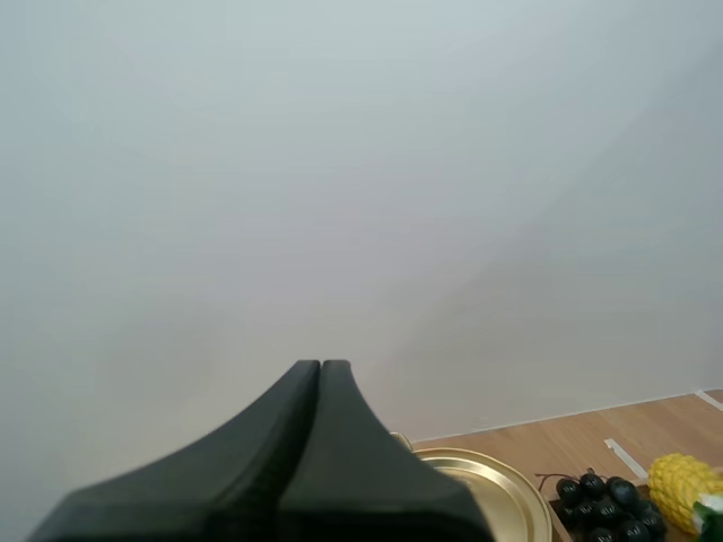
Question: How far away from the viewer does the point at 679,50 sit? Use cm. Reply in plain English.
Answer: Relative to the camera, the point at 679,50 sits at a depth of 47 centimeters.

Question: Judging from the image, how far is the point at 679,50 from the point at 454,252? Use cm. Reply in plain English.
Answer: distance from the point at 679,50 to the point at 454,252 is roughly 32 centimeters

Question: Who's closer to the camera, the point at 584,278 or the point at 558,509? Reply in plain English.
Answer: Of the point at 558,509 and the point at 584,278, the one nearer the lens is the point at 558,509.

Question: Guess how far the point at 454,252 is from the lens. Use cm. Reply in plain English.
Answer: The point at 454,252 is at a depth of 51 centimeters.

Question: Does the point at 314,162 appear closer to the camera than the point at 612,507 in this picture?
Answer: no

